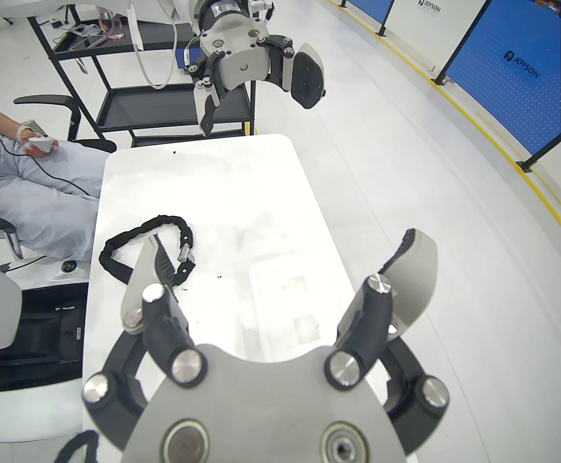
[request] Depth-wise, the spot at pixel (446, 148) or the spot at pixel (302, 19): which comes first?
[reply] the spot at pixel (446, 148)
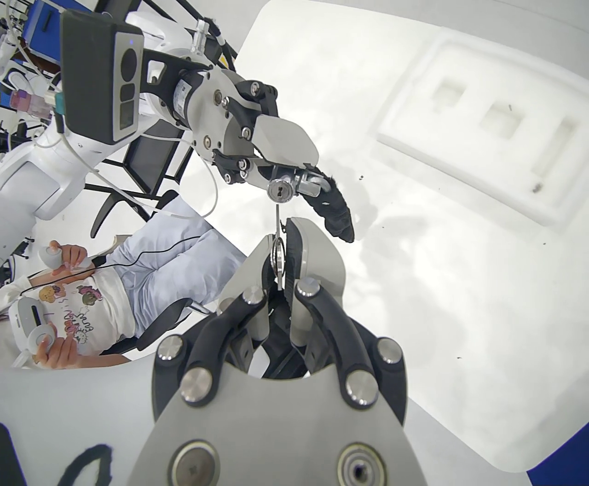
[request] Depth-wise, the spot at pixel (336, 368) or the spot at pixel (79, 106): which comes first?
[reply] the spot at pixel (336, 368)
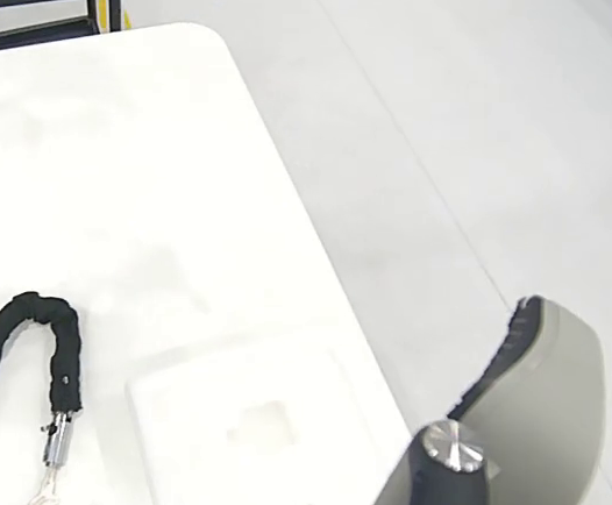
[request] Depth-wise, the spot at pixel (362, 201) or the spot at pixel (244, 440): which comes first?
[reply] the spot at pixel (244, 440)
